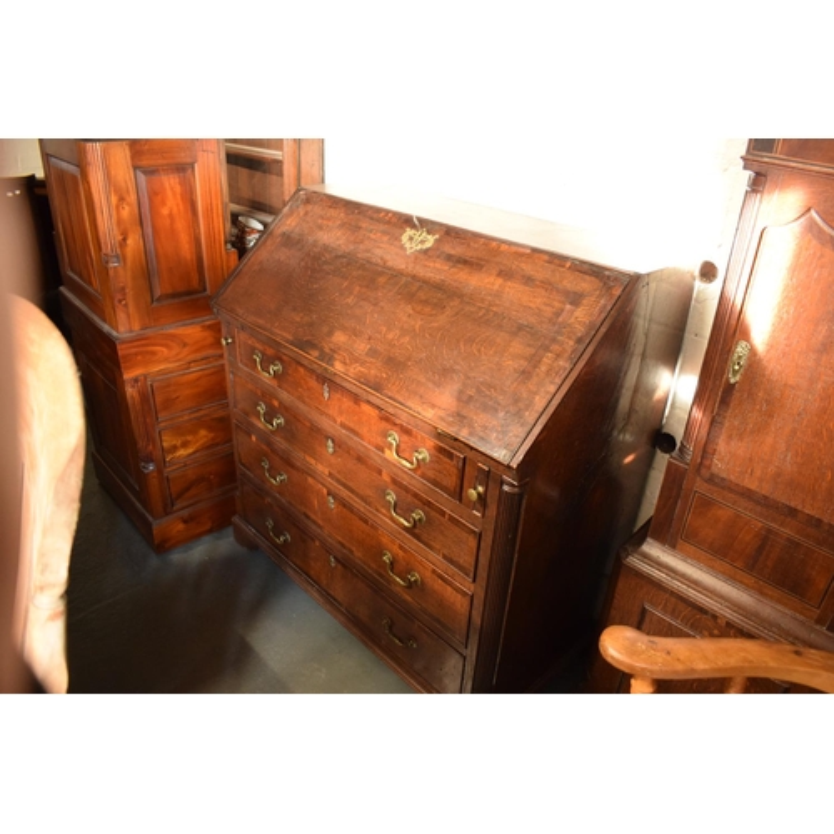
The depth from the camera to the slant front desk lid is 2.0 m.
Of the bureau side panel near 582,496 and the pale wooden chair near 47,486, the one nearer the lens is the pale wooden chair.
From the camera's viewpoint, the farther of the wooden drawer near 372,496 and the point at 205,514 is the point at 205,514.
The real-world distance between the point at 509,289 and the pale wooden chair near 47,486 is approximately 1.1 m.
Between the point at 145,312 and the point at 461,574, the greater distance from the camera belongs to the point at 145,312.
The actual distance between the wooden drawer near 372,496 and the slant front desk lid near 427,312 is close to 0.5 m.
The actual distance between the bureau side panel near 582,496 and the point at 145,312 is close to 1.3 m.
